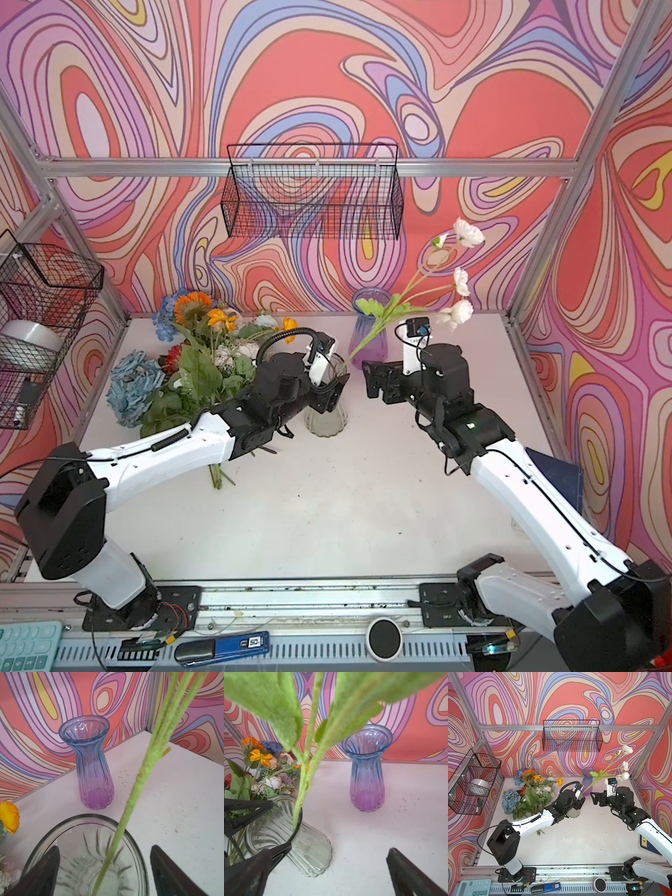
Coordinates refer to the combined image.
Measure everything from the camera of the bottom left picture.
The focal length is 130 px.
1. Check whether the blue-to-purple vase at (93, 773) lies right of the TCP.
nope
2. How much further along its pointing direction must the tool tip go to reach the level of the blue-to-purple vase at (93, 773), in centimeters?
Around 21 centimeters forward.
